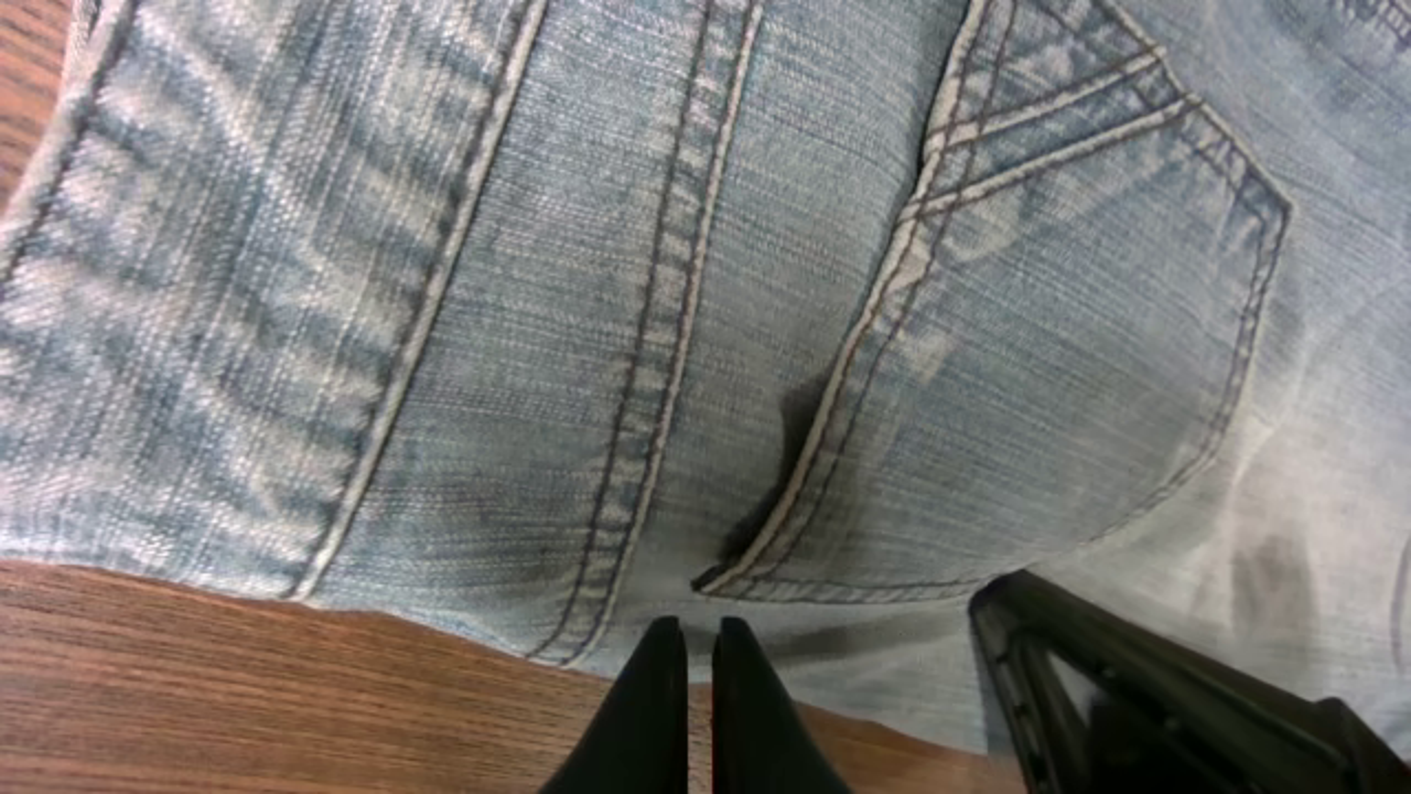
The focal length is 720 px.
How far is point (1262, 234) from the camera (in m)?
0.174
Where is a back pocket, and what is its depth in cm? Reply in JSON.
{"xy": [1030, 398], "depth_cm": 15.0}
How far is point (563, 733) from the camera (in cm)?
16.2
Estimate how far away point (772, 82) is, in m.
0.109
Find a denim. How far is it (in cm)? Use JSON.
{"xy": [565, 318], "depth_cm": 10.4}
